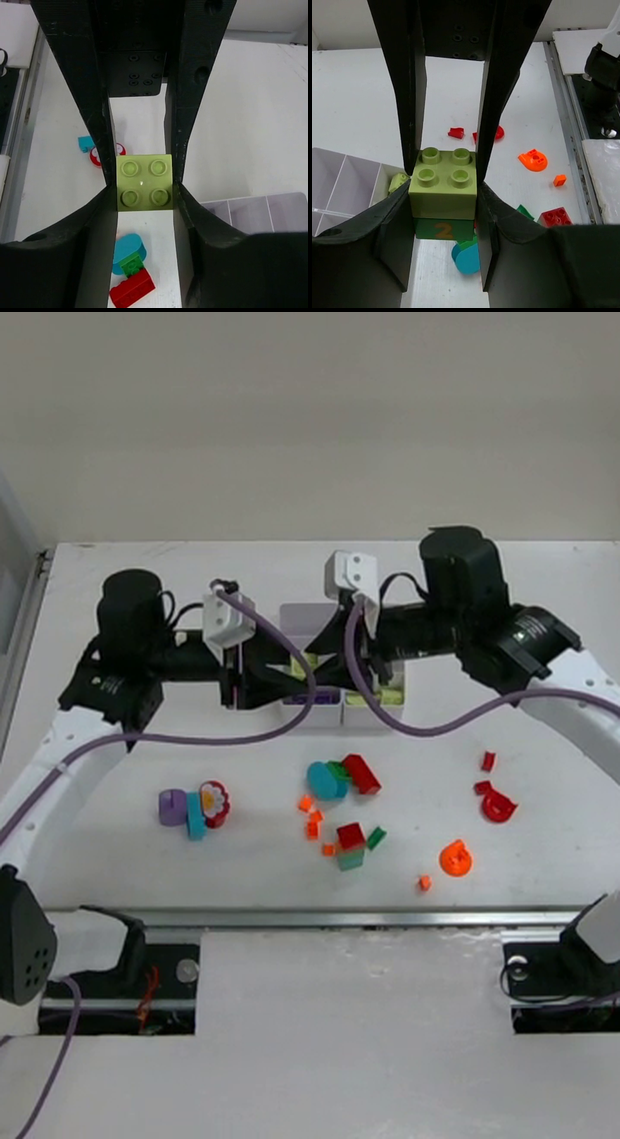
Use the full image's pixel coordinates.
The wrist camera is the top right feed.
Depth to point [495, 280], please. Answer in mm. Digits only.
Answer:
76
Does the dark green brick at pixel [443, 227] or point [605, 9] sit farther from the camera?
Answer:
point [605, 9]
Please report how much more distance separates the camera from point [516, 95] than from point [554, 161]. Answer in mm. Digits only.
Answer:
107
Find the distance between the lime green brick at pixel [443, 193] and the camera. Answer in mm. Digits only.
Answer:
114
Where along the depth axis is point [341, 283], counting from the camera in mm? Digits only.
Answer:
55
